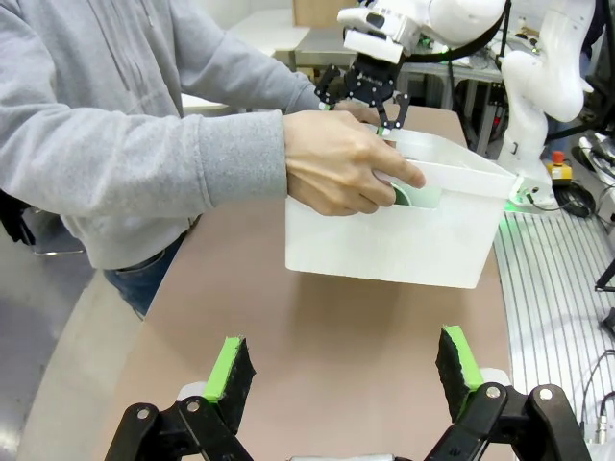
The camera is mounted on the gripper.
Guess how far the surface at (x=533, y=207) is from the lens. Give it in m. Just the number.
0.850
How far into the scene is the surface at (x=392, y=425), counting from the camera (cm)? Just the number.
41.2
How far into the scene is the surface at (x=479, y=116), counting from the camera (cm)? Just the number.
228.1
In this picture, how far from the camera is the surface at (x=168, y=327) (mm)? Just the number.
534
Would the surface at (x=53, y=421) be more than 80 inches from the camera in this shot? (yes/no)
no
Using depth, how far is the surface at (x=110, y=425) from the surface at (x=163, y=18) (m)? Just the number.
0.671
